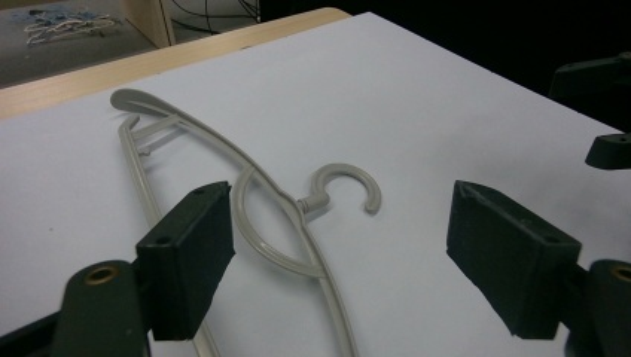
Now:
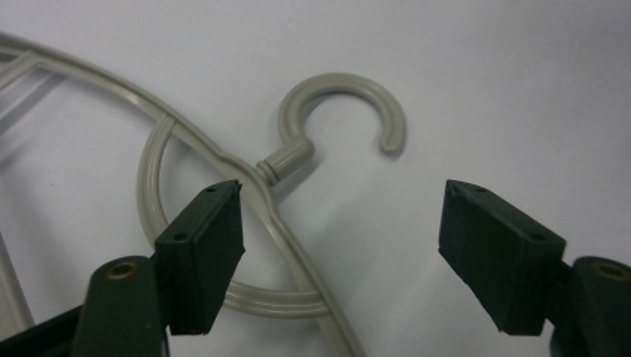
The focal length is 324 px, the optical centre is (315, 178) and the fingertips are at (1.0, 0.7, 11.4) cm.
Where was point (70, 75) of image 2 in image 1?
[192, 131]
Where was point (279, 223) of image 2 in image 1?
[306, 230]
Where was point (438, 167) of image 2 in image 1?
[399, 225]
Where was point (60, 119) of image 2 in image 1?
[181, 154]
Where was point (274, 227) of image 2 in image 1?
[302, 231]
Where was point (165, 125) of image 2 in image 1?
[250, 169]
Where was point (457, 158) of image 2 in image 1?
[411, 221]
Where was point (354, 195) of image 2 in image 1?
[347, 229]
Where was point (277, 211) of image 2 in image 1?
[306, 226]
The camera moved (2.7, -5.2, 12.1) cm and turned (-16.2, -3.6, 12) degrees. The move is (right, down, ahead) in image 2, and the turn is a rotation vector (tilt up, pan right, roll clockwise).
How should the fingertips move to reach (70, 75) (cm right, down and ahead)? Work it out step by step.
Same point in image 1: (192, 131)
Lens distortion: small
With the camera's turn undone = (192, 131) rotated by (16.2, 3.6, -12) degrees = (189, 61)
Parallax in x = 189 - 70 = 119 px
Pixels from centre = 189 - 315 = -126 px
Depth = (focal length * move right - pixels from centre * move ahead) / parallax = (324 * 2.7 - (-126) * 12.1) / 119 = (874.8 - (-1524.6)) / 119 = 2399.4 / 119 = 20.2 cm
Right of the camera ~ -15.5 cm
Down from the camera ~ -6.5 cm
From the fingertips = (right, down, depth) - fingertips = (-15.5, -6.5, 20.2) - (1.0, 0.7, 11.4) = (-16.5, -7.2, 8.8) cm
Is that point where the fingertips would close? no
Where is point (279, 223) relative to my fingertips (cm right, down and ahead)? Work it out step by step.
Same point in image 1: (306, 230)
Lens distortion: small
With the camera's turn undone = (306, 230) rotated by (16.2, 3.6, -12) degrees = (328, 137)
Parallax in y = 137 - 223 = -86 px
Pixels from centre = 137 - 178 = -41 px
Depth = (focal length * move down - pixels from centre * move ahead) / parallax = (324 * (-5.2) - (-41) * 12.1) / (-86) = (-1684.8 - (-496.1)) / (-86) = -1188.7 / (-86) = 13.8 cm
Right of the camera = (x - centre x) * depth / focal length = (279 - 315) * 13.8 / 324 = -1.5 cm
Down from the camera = (y - centre y) * depth / focal length = (223 - 178) * 13.8 / 324 = 1.9 cm
From the fingertips = (right, down, depth) - fingertips = (-1.5, 1.9, 13.8) - (1.0, 0.7, 11.4) = (-2.5, 1.2, 2.4) cm
Is that point where the fingertips would close? no
